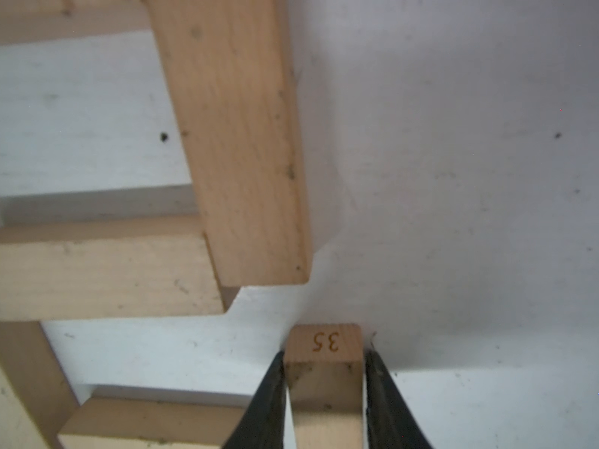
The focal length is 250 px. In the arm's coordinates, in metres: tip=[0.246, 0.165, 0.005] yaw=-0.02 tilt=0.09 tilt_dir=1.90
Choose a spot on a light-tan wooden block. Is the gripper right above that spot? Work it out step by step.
Light-tan wooden block: pixel (325, 348)
Where the gripper would land: (324, 367)
Error right in the picture ≈ 0.000 m
Error up in the picture ≈ 0.019 m
Picture right, in the arm's axes = (cos(yaw), sin(yaw)) = (cos(-0.02), sin(-0.02)) = (1.000, -0.020)
Picture up, in the arm's axes = (-sin(yaw), cos(yaw)) = (0.020, 1.000)
Move = error right × picture right + error up × picture up = 0.000 × (1.000, -0.020) + 0.019 × (0.020, 1.000) = (0.000, 0.019) m
New position = tip + move = (0.246, 0.165) + (0.000, 0.019) = (0.246, 0.184) m
Length of the move = √(0.000² + 0.019²) = 0.019 m
Lined up (within 0.02 m)? 0.019 < 0.02, so yes
